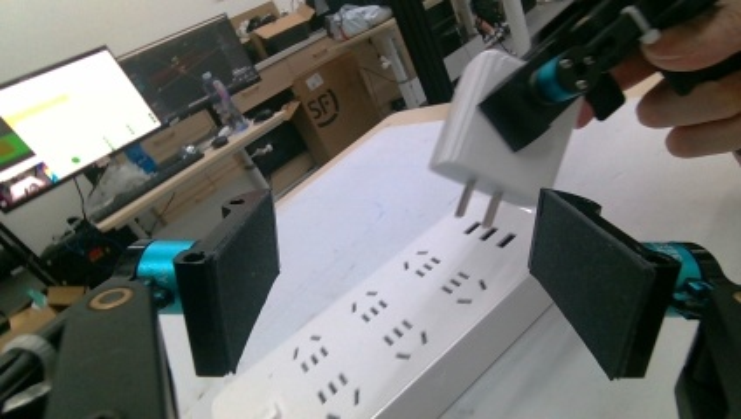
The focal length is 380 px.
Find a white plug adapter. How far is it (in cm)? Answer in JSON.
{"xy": [474, 159], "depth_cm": 14.0}
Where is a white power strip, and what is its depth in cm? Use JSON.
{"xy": [385, 358], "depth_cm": 18.6}
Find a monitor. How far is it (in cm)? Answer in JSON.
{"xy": [76, 112], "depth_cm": 139.7}
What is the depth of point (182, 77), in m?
1.641
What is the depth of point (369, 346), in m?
0.197
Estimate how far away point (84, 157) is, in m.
1.427
